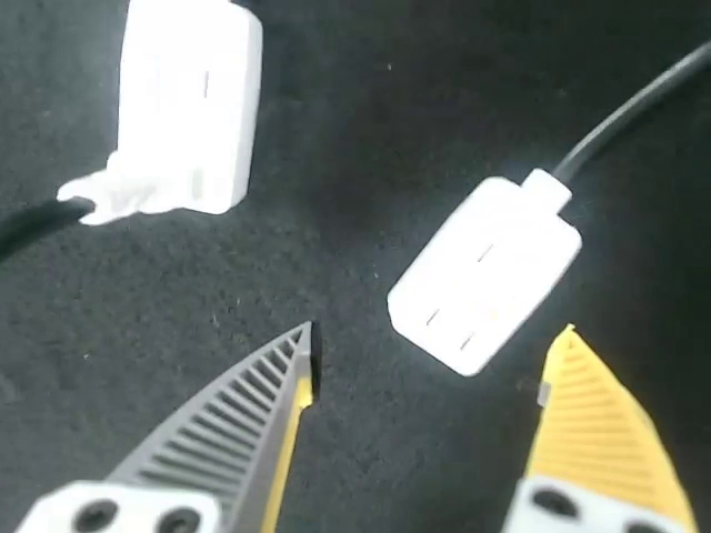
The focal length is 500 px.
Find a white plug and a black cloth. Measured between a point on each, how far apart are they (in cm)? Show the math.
White plug: at (502, 250), depth ~ 12.8 cm
Black cloth: at (398, 102), depth ~ 13.9 cm
Offset in the image plane ~ 4.8 cm
Depth offset = 13.9 - 12.8 = 1.1 cm
Straight-line distance = sqrt(offset in the image plane**2 + depth offset**2) = sqrt(4.8**2 + 1.1**2) = 4.9 cm
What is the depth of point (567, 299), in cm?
15.5
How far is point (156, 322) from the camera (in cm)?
16.2
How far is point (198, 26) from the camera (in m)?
0.118
